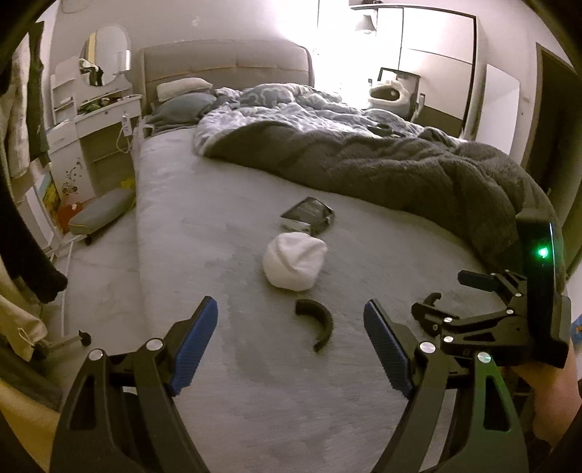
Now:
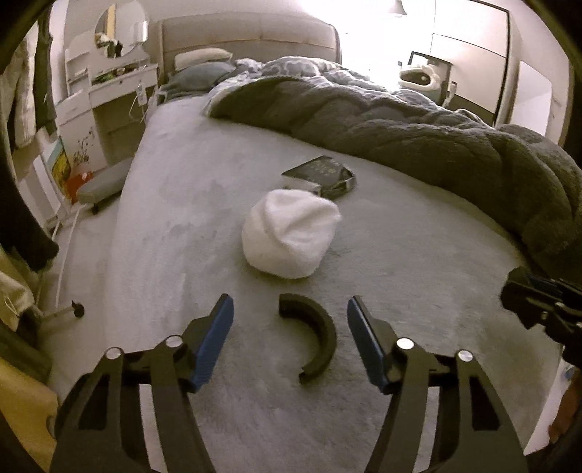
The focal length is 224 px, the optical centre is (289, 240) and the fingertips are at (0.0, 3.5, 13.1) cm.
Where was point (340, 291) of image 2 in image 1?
[332, 296]
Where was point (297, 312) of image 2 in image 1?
[307, 310]
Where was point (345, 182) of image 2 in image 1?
[327, 218]
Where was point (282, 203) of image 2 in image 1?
[290, 244]
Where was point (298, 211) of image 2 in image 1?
[301, 249]
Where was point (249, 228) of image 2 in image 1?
[269, 261]
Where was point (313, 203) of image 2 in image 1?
[309, 242]
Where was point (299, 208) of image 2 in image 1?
[301, 246]
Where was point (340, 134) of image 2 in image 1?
[320, 175]
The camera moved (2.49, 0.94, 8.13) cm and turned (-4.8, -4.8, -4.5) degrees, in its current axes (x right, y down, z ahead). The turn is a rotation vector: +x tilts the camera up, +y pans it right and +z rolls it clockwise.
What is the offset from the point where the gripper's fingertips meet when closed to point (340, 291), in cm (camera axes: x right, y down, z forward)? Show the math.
Match in image 1: (332, 296)
Lens distortion: too large to triangulate
Depth by eye ≈ 14.4 cm
Right of the camera ≈ 3.4 cm
Down from the camera ≈ 3.4 cm
Offset = (right, down, depth) - fingertips = (3.4, 3.4, 14.4) - (0.0, 3.5, 13.1) = (3.4, -0.1, 1.3) cm
Between the fingers? maybe
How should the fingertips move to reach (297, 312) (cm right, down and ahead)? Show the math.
Match in image 1: (307, 310)
Lens distortion: small
With the camera's turn undone = (307, 310) rotated by (4.8, 4.8, 4.5) degrees = (321, 292)
Shift in x = 321 - 297 = 24 px
Pixels from centre = 321 - 289 = 32 px
Depth = (focal length · move right - pixels from centre · move ahead) / shift = (224 · 2.49 - 32 · 8.13) / 24 = (557.76 - 260.16) / 24 = 297.6 / 24 = 12.4 cm
Right of the camera = (x - centre x) · depth / focal length = (297 - 289) · 12.4 / 224 = 0.4 cm
Down from the camera = (y - centre y) · depth / focal length = (312 - 240) · 12.4 / 224 = 4.0 cm
Offset = (right, down, depth) - fingertips = (0.4, 4.0, 12.4) - (0.0, 3.5, 13.1) = (0.4, 0.5, -0.7) cm
Between the fingers? yes
